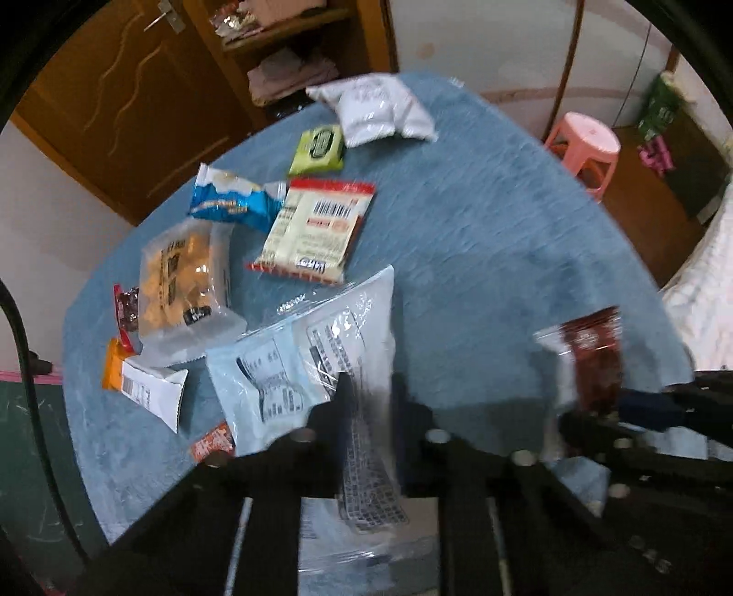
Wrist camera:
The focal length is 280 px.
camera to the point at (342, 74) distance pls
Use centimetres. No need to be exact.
64
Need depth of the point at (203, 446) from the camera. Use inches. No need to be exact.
6
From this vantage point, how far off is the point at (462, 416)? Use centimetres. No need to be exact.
15
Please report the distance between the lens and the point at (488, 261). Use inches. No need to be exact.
7
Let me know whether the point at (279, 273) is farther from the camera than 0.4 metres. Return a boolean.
False
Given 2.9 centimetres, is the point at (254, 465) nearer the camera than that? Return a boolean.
False
